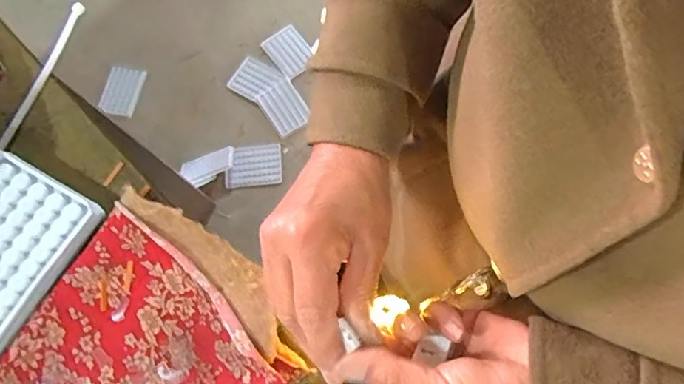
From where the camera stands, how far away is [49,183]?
36.9cm

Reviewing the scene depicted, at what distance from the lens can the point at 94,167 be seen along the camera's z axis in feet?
1.297

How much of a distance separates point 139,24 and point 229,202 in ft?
1.664

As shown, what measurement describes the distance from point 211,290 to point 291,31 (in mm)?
978

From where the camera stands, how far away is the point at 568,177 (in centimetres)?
21.1

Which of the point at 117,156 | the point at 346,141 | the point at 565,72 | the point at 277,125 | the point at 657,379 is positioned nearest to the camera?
the point at 565,72

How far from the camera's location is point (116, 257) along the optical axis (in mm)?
353

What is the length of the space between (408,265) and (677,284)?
214 millimetres

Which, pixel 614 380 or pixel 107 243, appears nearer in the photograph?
pixel 614 380

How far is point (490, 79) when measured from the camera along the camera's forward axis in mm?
213

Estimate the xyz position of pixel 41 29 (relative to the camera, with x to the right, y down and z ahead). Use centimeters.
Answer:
(-77.7, -41.9, 132.7)

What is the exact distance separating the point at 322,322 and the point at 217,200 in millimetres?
886

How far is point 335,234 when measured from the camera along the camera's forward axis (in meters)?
0.263

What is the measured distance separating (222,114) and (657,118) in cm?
110.7

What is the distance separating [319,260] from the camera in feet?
0.843

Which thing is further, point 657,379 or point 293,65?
point 293,65

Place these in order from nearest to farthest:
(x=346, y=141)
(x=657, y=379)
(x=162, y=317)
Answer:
(x=657, y=379) → (x=346, y=141) → (x=162, y=317)

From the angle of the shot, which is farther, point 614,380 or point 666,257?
point 614,380

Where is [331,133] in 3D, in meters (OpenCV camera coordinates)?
(-0.006, -0.035, 0.300)

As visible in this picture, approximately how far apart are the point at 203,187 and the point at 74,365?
0.755 metres

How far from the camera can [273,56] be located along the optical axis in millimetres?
1200

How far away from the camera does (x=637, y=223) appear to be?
0.641 feet

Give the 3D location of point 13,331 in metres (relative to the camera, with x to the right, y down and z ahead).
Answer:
(-0.221, 0.094, 0.341)
